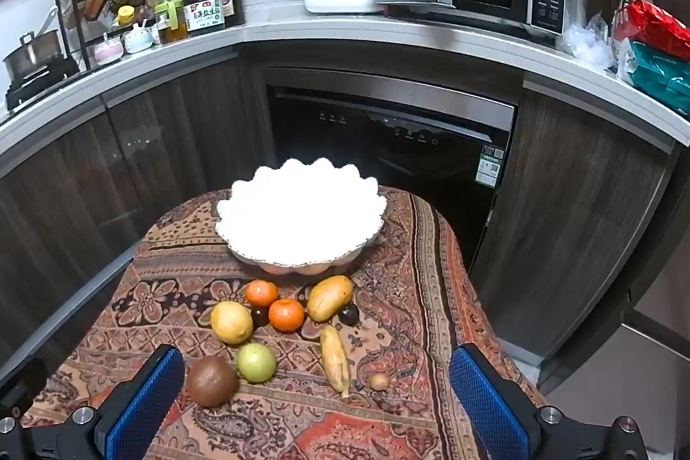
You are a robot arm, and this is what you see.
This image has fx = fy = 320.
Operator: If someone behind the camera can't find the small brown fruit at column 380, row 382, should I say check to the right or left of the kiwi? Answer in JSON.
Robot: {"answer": "right"}
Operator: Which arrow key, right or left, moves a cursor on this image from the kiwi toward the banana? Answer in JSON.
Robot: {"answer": "right"}
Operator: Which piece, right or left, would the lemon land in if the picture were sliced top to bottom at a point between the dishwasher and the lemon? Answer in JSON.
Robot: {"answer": "left"}
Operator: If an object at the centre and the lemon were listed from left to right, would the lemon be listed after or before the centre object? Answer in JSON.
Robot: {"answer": "before"}
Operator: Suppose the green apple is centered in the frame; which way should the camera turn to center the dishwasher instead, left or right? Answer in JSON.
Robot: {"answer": "right"}
